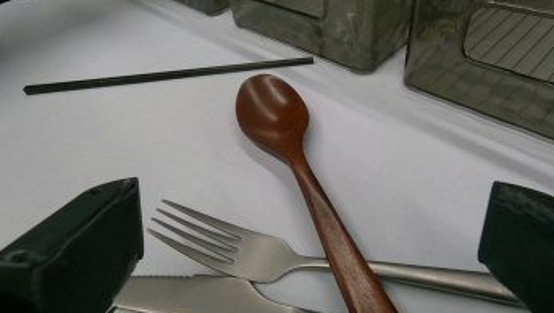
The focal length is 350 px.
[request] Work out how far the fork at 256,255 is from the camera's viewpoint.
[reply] Roughly 15.6 cm.
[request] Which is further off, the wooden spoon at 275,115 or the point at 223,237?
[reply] The wooden spoon at 275,115.
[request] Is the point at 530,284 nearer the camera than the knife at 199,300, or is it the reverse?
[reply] The point at 530,284.
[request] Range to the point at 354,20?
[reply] Roughly 21.9 cm.
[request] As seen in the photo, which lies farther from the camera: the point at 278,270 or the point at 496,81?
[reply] The point at 496,81.
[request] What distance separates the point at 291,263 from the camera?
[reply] Roughly 15.0 cm.
